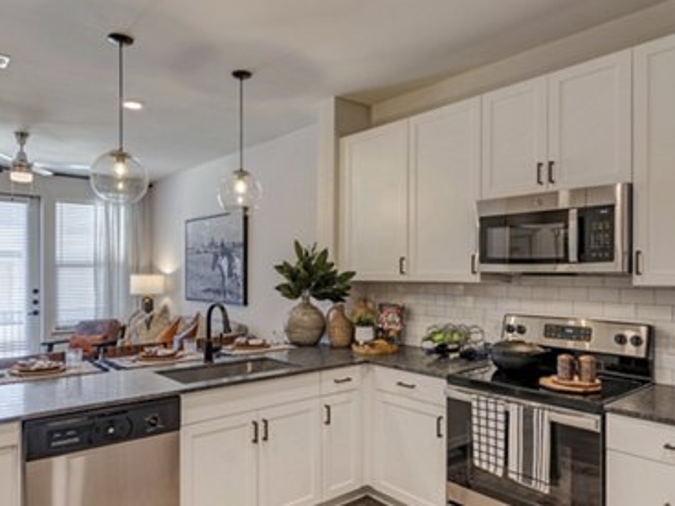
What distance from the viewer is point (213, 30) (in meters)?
2.79

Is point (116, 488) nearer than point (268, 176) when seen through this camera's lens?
Yes

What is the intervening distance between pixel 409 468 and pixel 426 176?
1.77 meters

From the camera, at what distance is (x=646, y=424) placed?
1.90m

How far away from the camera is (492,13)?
261 centimetres

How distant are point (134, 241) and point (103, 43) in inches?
188

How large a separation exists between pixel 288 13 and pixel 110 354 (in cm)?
238

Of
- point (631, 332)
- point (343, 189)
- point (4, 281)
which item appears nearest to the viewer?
point (631, 332)

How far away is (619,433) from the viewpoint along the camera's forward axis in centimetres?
196

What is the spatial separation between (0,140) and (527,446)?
5.47m

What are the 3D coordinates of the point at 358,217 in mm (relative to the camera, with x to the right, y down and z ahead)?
(154, -251, 3662)

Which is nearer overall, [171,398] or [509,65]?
[171,398]

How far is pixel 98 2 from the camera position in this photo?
2515 mm

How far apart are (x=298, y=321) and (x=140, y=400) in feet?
5.12

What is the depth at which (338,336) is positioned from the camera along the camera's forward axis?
3.57 meters

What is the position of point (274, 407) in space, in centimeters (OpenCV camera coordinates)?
(-34, 84, 264)

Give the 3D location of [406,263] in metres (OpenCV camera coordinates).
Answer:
(0.46, 0.07, 3.32)

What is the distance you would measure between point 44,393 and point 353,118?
2.79 metres

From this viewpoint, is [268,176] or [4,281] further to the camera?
[4,281]

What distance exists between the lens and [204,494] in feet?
7.76

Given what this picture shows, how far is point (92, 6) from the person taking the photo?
100 inches

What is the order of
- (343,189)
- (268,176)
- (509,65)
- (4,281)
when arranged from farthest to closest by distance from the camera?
(4,281) > (268,176) > (343,189) > (509,65)

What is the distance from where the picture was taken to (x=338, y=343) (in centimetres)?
356
